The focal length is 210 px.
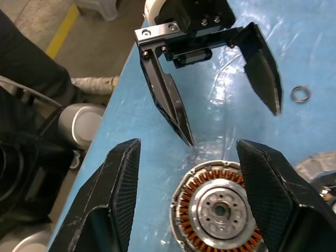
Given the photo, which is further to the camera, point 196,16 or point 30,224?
point 30,224

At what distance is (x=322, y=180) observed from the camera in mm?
162

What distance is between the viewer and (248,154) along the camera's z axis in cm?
9.2

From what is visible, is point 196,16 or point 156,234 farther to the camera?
point 156,234

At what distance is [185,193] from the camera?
200mm

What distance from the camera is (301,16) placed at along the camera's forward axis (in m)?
0.292

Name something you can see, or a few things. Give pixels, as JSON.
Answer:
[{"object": "small ring", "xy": [300, 94]}]

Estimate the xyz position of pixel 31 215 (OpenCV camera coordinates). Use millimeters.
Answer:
(-216, 142, 325)

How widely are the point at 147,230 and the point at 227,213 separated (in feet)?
0.311

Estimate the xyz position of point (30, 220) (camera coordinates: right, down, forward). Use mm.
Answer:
(-220, 150, 328)

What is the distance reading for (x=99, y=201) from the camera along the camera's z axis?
0.200 ft

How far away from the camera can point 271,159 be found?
7.5 cm

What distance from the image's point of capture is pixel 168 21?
16.2 cm

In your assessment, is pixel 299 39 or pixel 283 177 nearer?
pixel 283 177

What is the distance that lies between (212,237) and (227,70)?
20.3 centimetres

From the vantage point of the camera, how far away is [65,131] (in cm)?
37.2

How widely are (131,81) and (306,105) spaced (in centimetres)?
22.9

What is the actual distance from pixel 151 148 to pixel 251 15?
0.244m
